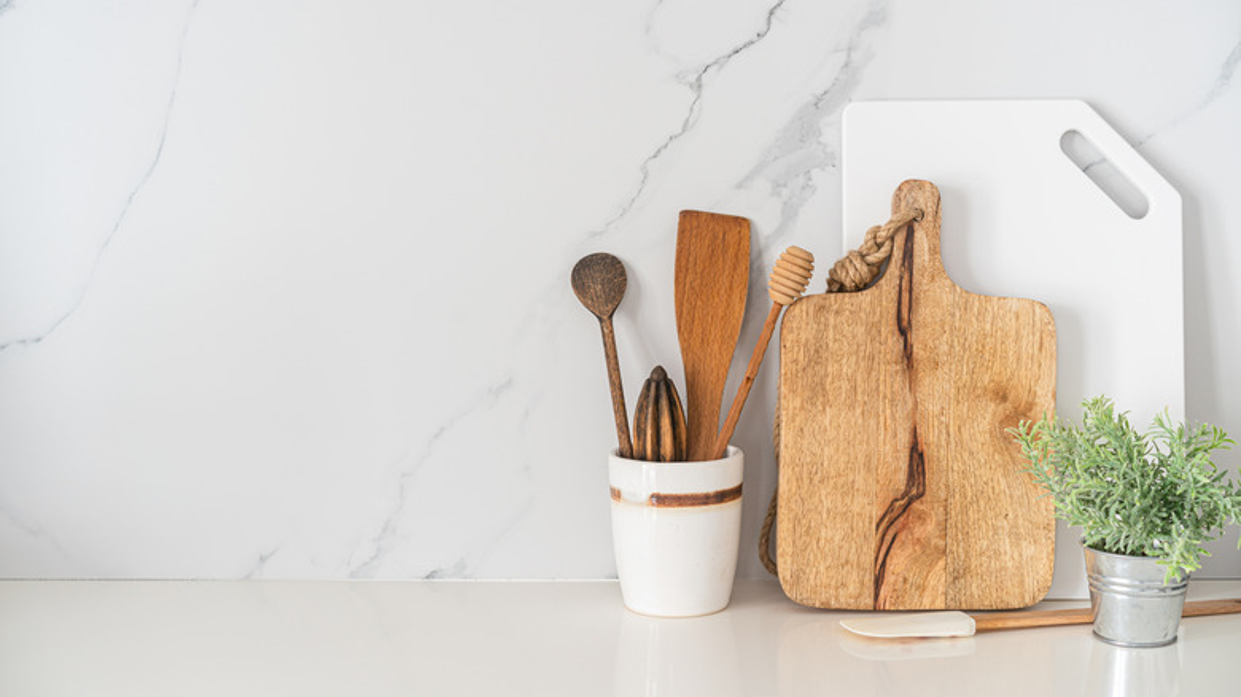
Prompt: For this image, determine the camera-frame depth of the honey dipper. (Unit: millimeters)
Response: Estimated at 1047mm.

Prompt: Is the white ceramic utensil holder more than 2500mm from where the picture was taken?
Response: Nope

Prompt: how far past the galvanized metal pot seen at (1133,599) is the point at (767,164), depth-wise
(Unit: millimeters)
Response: About 147mm.

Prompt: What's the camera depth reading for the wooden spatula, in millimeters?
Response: 1104mm from the camera.

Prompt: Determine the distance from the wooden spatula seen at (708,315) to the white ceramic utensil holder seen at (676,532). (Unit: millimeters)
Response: Around 197mm.

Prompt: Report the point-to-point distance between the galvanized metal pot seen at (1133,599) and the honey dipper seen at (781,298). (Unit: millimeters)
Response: About 360mm apart.

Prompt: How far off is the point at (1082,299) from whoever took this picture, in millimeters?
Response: Depth: 1094mm.

